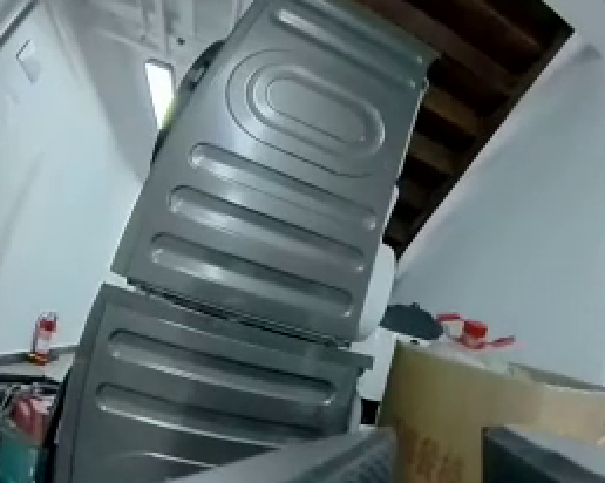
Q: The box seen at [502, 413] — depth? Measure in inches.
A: Approximately 20.1 in.
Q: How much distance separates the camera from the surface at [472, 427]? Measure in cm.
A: 56.8 cm.
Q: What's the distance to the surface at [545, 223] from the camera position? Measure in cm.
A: About 123.8 cm.
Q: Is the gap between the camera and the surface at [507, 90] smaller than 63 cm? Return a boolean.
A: false
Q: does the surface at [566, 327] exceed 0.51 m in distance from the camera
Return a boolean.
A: true
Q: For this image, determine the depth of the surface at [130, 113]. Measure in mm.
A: I'd estimate 3289 mm.
